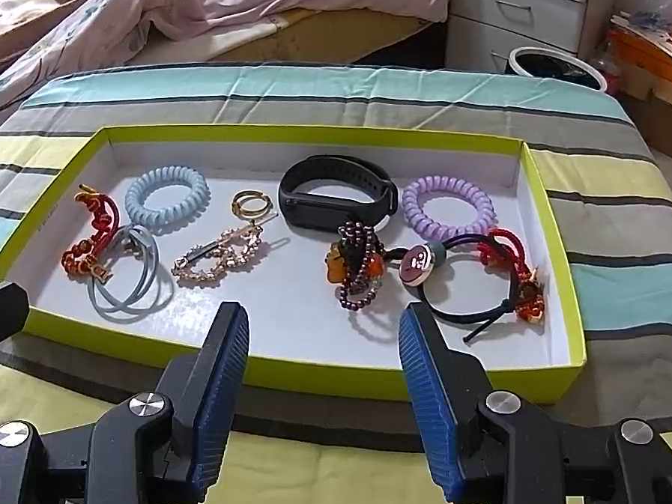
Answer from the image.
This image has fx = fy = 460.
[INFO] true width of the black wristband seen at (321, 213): 6.5 centimeters.
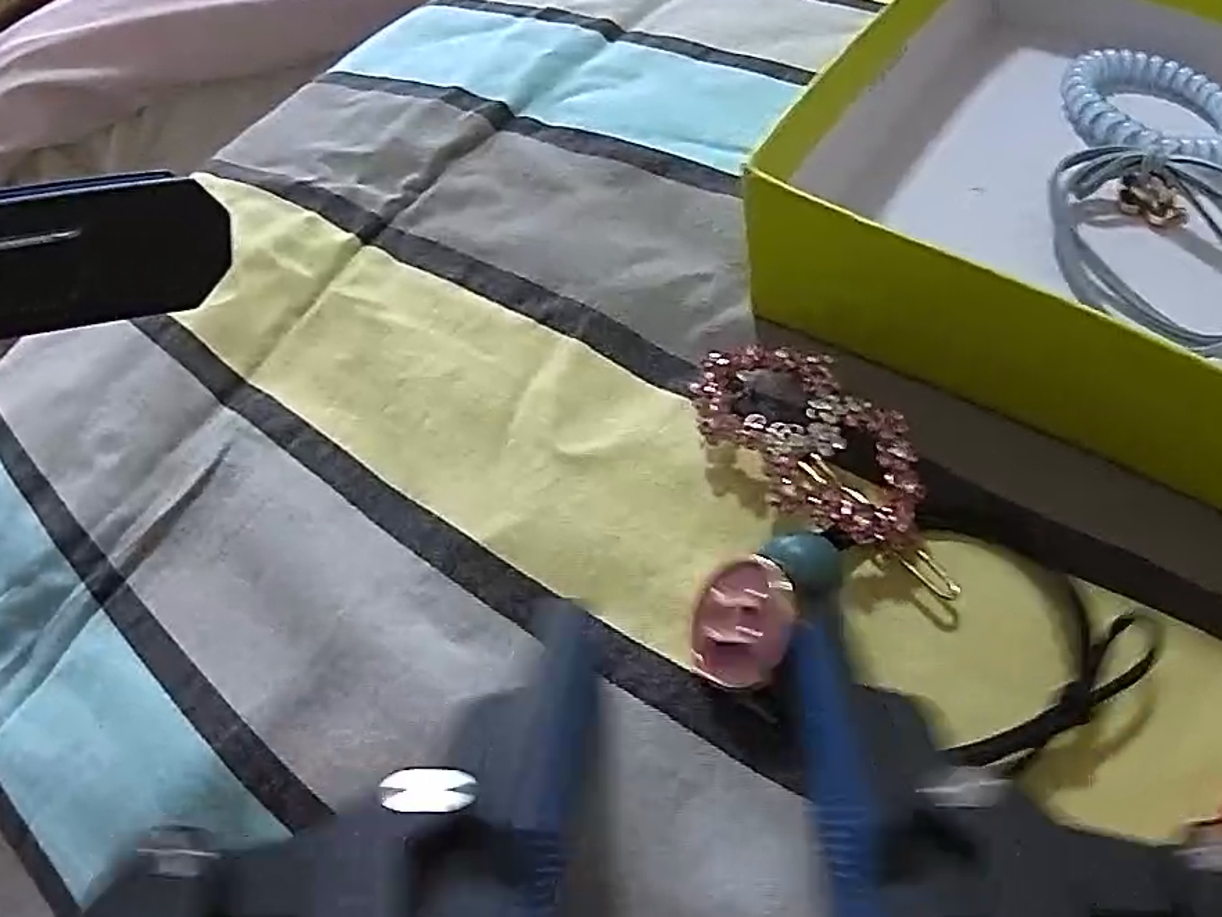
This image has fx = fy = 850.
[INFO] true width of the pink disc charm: 1.4 centimeters.
